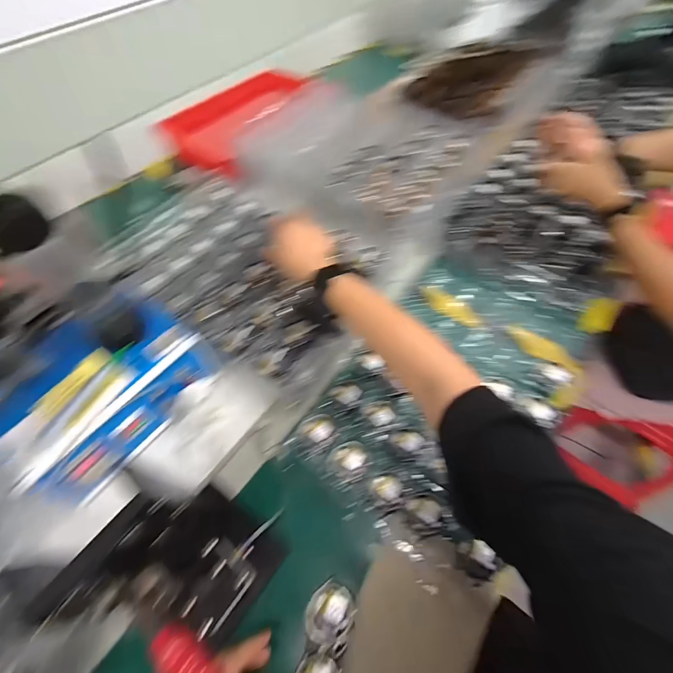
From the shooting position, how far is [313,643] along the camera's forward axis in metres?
0.343

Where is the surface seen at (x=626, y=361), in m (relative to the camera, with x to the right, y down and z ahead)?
(0.635, 0.054, 0.747)

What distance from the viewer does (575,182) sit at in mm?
583

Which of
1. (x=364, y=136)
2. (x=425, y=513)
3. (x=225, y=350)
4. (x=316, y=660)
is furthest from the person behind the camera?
(x=364, y=136)

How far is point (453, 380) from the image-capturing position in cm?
30.7

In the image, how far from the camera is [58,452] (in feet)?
1.204

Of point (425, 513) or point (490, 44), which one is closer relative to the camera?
point (425, 513)

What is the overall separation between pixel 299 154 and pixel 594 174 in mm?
538

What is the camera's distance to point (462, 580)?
37.7 cm

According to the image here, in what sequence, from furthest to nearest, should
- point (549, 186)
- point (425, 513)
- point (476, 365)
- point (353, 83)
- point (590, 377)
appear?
point (353, 83) → point (590, 377) → point (549, 186) → point (476, 365) → point (425, 513)

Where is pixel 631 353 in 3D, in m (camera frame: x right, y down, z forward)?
(0.629, 0.036, 0.729)

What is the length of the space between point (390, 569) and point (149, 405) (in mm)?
356

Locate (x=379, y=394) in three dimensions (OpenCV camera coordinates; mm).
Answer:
(63, 86, 500)

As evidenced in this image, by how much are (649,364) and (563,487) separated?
0.693 metres

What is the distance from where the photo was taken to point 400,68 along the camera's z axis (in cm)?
107.6

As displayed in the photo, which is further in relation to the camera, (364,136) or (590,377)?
(590,377)

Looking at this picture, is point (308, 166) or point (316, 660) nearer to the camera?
point (316, 660)

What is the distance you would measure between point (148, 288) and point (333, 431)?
374 millimetres

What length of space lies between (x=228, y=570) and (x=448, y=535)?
0.245 metres

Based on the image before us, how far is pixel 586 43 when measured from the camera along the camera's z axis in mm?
1010

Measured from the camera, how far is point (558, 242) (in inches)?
23.60

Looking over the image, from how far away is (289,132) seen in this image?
72.0 cm

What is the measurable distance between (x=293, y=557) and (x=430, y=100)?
1037 mm
